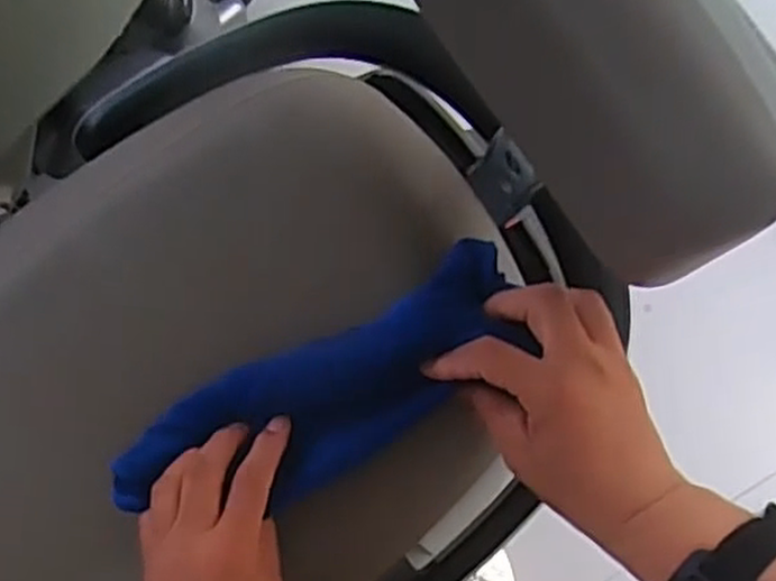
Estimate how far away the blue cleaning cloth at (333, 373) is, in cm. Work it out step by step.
Opposite edges: (120, 508), (512, 284)
Physical size ~ 24.6 cm
Size in the image = sqrt((512 - 120)**2 + (508 - 284)**2) = 451 px
Focal length ~ 820 px
Distance from the camera = focal length * physical size / size in the image = 820 * 24.6 / 451 = 44.7 cm
